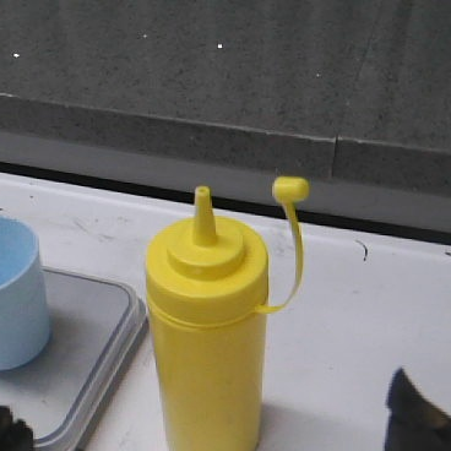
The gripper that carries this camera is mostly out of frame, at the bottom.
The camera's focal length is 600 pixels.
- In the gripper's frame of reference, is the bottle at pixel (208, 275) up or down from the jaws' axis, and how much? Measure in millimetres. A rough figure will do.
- Down by 25 mm
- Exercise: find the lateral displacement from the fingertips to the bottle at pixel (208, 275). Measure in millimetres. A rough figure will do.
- Right by 3 mm
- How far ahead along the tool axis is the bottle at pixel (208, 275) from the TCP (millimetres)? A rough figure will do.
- Approx. 164 mm
